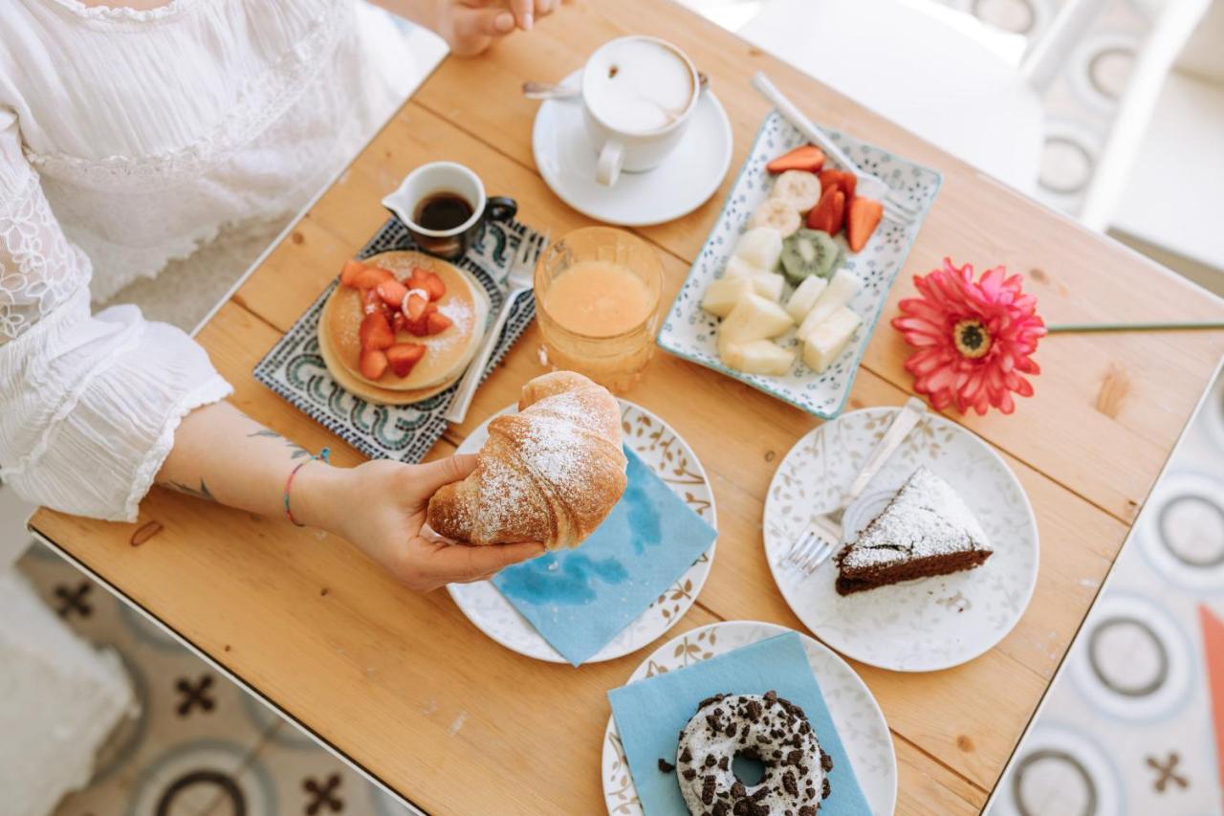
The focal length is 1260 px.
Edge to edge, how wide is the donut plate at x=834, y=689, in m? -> The donut plate at x=834, y=689: about 0.183 m.
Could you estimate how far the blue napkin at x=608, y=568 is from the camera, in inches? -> Maybe 34.2 in.
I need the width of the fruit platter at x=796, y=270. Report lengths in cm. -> About 14.0 cm across.
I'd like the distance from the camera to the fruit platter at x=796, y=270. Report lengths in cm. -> The fruit platter at x=796, y=270 sits about 94.3 cm away.
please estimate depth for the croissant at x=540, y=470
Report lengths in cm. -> The camera is 76.0 cm from the croissant at x=540, y=470.
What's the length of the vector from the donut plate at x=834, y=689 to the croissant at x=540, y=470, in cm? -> The distance is about 26.0 cm.
